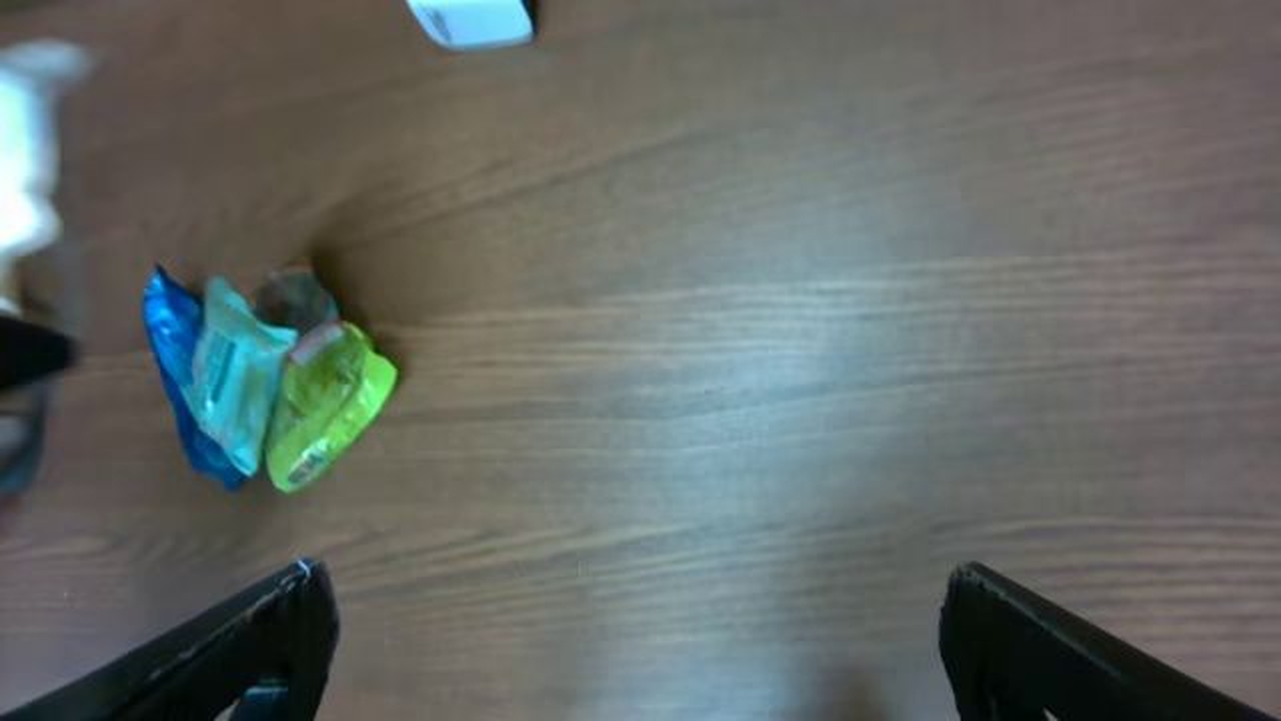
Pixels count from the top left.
> The blue packet seen at (x=171, y=307) is how far from the green packet seen at (x=335, y=379)? [mm] Number only.
166
